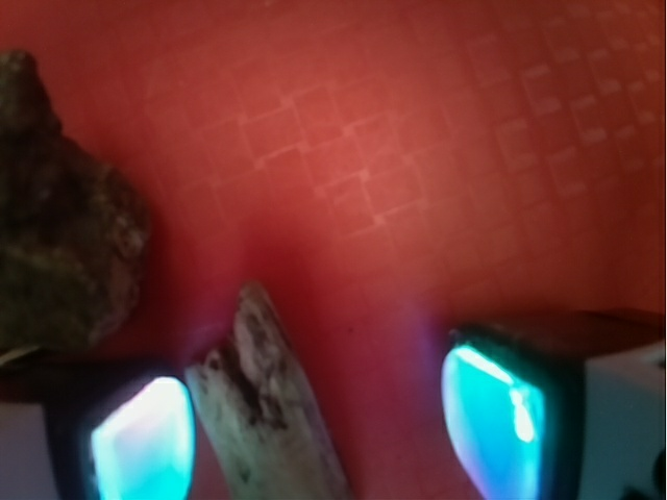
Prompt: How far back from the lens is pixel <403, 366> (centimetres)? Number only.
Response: 8

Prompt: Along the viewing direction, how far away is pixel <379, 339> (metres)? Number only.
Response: 0.08

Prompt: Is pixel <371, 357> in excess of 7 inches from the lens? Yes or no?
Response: no

